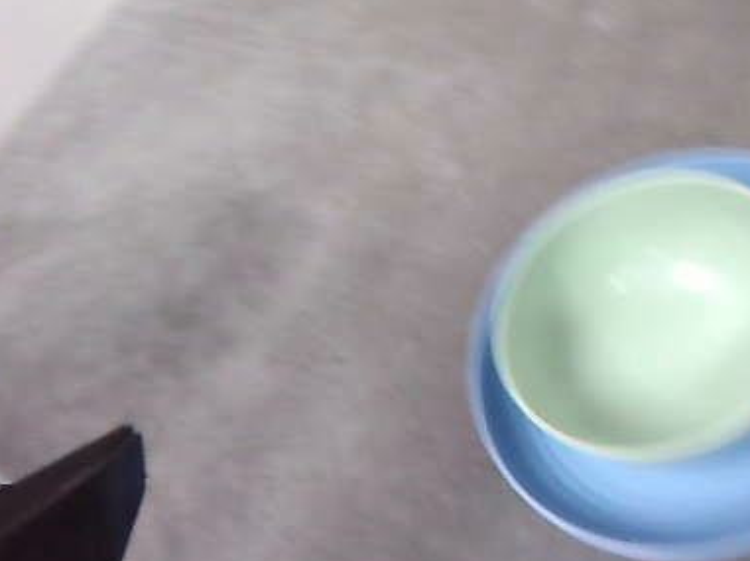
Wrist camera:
Q: What move in the plane perpendicular to the gripper's axis makes the tool tip face the blue plate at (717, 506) head-on?
[A] 10 centimeters to the left, 16 centimeters down [B] 10 centimeters to the right, 16 centimeters up [C] 10 centimeters to the left, 16 centimeters up [D] 10 centimeters to the right, 16 centimeters down
A: [D]
Q: what's the side-to-side gap from the fingers to the green bowl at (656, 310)
[A] 9 centimeters to the right [B] 9 centimeters to the left
A: [A]
Q: What is the projected distance from the fingertips to the blue plate along the approach direction?
[A] 48 centimeters [B] 20 centimeters [C] 31 centimeters
A: [B]
Q: Forward distance along the gripper's pointing direction, fingertips to the green bowl?
[A] 28 centimeters [B] 13 centimeters [C] 60 centimeters
A: [A]
